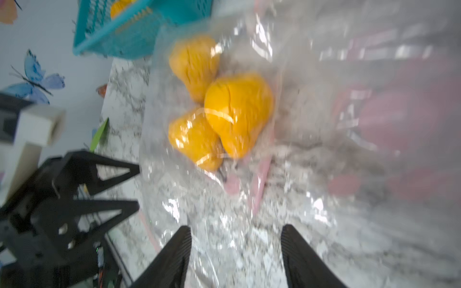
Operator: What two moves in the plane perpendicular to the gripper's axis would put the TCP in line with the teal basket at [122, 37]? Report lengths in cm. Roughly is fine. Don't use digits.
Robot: Nineteen centimetres to the left, twelve centimetres up.
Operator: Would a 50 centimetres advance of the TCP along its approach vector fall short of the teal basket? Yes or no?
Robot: No.
